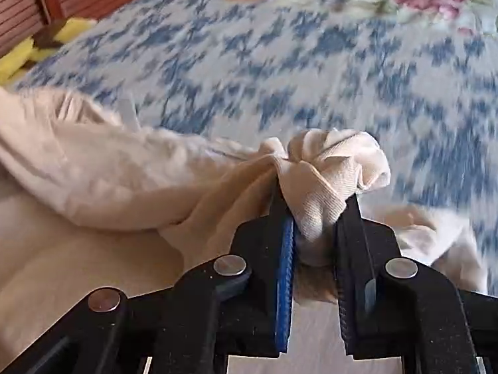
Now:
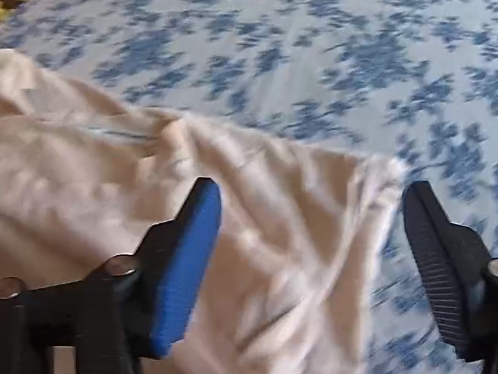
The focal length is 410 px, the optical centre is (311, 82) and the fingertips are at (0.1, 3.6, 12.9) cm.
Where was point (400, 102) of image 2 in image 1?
[485, 222]
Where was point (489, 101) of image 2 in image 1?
out of view
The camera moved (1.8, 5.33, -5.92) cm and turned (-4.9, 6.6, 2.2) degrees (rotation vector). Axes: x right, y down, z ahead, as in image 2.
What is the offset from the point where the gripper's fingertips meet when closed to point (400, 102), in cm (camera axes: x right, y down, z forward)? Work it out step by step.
In image 1: (485, 222)
Lens distortion: too large to triangulate
Estimated depth ≈ 31.2 cm
Right of the camera = (x − centre x) × depth ÷ focal length = (400 − 311) × 31.2 ÷ 410 = 6.8 cm
Down from the camera = (y − centre y) × depth ÷ focal length = (102 − 82) × 31.2 ÷ 410 = 1.5 cm
From the fingertips = (right, down, depth) − fingertips = (6.8, 1.5, 31.2) − (0.1, 3.6, 12.9) = (6.7, -2.1, 18.3) cm
Between the fingers? no
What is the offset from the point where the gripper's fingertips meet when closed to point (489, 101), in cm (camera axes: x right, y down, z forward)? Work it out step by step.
In image 1: out of view, so can't triangulate
Estimated depth ≈ 30.7 cm
Right of the camera ≈ 14.4 cm
Down from the camera ≈ 1.6 cm
From the fingertips = (right, down, depth) − fingertips = (14.4, 1.6, 30.7) − (0.1, 3.6, 12.9) = (14.3, -2.0, 17.8) cm
Between the fingers? no
